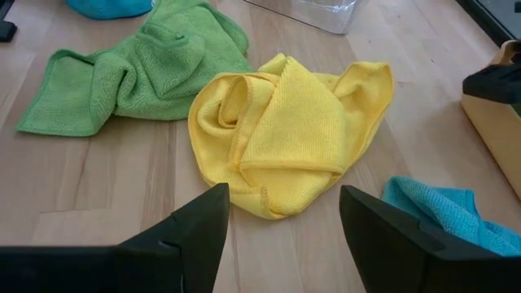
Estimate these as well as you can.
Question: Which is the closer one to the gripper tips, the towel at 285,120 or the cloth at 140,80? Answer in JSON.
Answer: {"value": "towel"}

